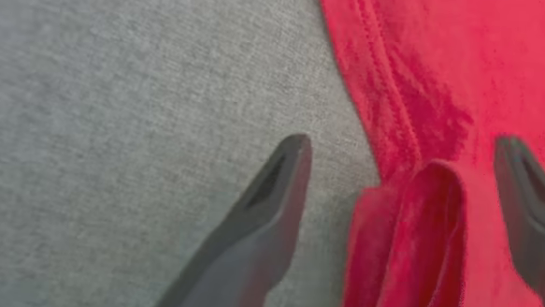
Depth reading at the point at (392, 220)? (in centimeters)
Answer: 14.2 centimetres.
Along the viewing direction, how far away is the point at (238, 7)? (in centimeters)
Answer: 14.7 centimetres.
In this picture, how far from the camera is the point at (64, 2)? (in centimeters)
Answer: 13.4 centimetres.
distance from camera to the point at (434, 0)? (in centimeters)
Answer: 16.3 centimetres.
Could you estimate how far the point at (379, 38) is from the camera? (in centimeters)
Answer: 15.4 centimetres.
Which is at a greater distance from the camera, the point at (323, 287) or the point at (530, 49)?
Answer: The point at (530, 49).
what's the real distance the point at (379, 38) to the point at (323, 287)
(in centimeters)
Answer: 8.6 centimetres.
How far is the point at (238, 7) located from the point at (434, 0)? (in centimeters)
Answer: 7.4 centimetres.
